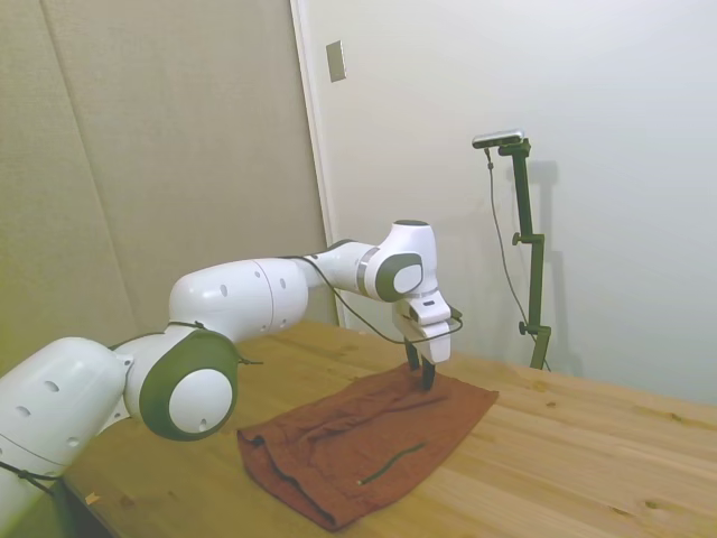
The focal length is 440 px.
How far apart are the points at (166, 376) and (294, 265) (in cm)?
23.1
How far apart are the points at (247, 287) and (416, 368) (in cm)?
51.8
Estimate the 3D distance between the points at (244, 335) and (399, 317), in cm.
44.7
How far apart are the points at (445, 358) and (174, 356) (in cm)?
49.3
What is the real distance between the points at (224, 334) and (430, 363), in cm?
46.2
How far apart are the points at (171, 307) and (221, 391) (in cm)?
13.6
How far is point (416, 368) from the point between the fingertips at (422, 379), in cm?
3.2
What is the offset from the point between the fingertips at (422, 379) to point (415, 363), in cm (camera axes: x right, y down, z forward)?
-1.4, -2.9, 1.9
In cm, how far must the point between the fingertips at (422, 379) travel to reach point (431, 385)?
4.0
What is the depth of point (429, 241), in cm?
80.0
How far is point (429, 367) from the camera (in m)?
0.868
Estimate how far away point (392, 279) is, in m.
0.735
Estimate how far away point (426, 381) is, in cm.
88.4
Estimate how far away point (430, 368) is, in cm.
87.0
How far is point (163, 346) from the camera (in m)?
0.505
